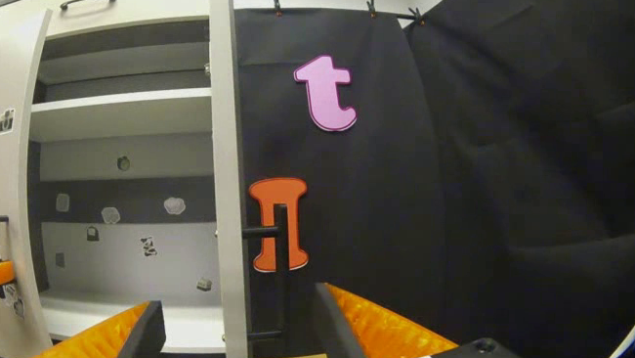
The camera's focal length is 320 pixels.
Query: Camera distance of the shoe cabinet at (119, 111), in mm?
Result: 194 millimeters
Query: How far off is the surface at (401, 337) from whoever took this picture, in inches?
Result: 3.7 inches
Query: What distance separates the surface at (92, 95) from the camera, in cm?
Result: 25.5 centimeters
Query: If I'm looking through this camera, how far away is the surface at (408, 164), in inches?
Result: 16.7 inches
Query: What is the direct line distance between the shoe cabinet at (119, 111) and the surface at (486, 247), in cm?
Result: 45.8 centimeters
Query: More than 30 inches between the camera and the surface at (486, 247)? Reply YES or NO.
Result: NO
